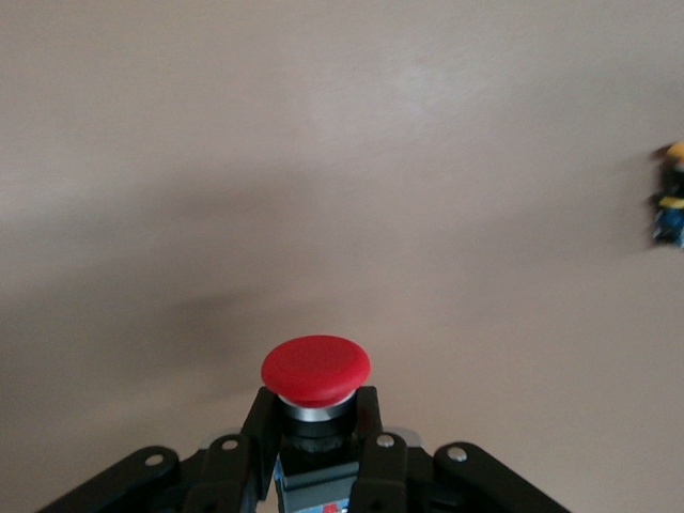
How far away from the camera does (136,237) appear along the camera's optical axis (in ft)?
0.974

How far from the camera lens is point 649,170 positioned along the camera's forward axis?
0.322 m

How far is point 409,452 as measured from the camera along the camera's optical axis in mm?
117

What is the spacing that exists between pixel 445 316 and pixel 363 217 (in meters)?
0.107

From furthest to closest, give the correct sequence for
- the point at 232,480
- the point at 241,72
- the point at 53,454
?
the point at 53,454 → the point at 241,72 → the point at 232,480

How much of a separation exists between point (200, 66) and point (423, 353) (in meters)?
0.271

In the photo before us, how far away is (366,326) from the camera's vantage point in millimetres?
332

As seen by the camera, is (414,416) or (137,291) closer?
(137,291)

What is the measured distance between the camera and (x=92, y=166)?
0.925 feet

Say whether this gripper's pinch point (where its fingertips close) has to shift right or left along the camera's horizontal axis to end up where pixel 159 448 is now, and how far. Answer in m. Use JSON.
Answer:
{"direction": "left", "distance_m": 0.040}

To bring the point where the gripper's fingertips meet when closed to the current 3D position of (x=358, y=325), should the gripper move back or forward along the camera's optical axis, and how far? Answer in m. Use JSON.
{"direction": "forward", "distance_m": 0.167}

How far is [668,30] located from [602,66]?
52mm

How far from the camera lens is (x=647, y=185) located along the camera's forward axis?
32.5cm

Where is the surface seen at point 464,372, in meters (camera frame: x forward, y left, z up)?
(0.351, -0.102, -0.097)

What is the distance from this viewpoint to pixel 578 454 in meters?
0.386

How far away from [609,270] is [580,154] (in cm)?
10.2

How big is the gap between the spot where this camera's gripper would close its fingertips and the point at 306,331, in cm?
16.5

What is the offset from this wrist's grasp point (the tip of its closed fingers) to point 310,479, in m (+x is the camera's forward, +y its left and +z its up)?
(-0.020, 0.001, -0.018)

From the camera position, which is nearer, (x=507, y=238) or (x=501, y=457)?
(x=507, y=238)

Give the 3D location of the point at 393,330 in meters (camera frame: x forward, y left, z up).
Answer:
(0.335, -0.040, -0.059)

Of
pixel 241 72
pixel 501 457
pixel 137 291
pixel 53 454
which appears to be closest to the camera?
pixel 241 72

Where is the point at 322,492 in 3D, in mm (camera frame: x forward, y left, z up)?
(146, 8, -83)

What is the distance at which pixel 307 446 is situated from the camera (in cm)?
14.3

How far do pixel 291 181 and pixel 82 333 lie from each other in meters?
0.196

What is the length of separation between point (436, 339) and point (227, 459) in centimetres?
25.6

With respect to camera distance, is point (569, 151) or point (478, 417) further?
point (478, 417)

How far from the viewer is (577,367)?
361 millimetres
